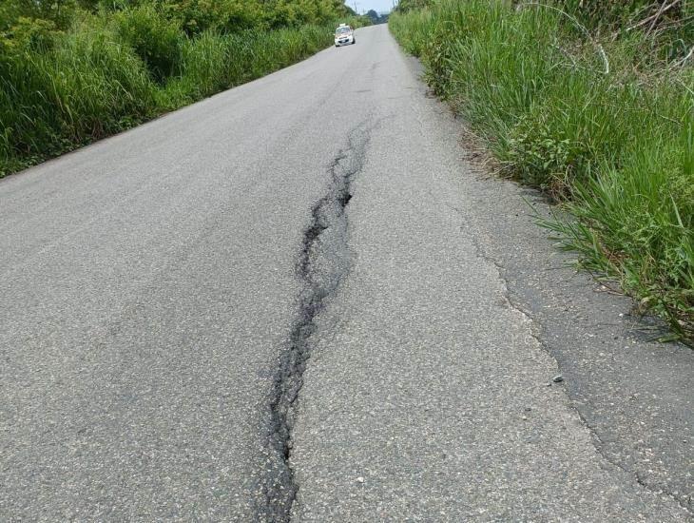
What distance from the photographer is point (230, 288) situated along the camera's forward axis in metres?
3.20

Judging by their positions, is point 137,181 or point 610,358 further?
point 137,181

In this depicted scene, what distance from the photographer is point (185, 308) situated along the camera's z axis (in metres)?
3.02

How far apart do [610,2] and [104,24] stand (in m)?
11.2

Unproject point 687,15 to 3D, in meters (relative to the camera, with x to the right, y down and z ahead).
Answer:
(2.85, -2.06, 4.79)

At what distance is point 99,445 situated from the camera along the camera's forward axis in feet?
6.75

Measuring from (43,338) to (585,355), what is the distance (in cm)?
257

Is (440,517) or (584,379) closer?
(440,517)

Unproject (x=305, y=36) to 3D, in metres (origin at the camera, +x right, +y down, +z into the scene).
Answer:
(-2.07, -11.25, 28.59)

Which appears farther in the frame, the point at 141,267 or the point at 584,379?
the point at 141,267

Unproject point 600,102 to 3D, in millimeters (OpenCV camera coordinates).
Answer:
(1698, -1068, 3830)

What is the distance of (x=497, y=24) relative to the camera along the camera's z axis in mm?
6109

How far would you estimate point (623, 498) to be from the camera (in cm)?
160

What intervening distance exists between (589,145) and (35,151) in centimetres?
751

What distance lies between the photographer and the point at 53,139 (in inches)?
332

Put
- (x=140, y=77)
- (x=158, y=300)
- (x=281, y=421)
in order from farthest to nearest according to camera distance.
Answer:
(x=140, y=77), (x=158, y=300), (x=281, y=421)

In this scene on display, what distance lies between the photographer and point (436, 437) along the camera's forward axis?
1.92m

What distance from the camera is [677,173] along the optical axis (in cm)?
270

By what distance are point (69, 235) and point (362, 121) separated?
175 inches

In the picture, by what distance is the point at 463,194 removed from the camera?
4375 mm

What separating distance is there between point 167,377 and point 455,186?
2922mm

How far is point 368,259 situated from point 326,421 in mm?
1476

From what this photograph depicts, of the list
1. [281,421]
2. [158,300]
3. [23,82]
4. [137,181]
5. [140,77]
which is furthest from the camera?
[140,77]
